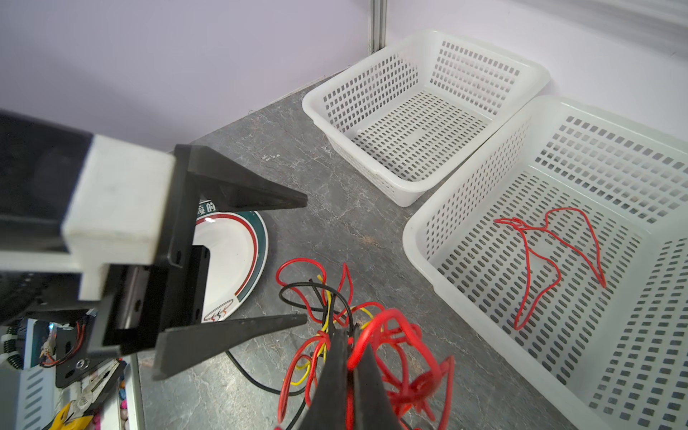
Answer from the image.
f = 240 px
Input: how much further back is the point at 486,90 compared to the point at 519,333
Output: The camera's distance to the point at 486,90 is greater than its distance to the point at 519,333 by 181mm.
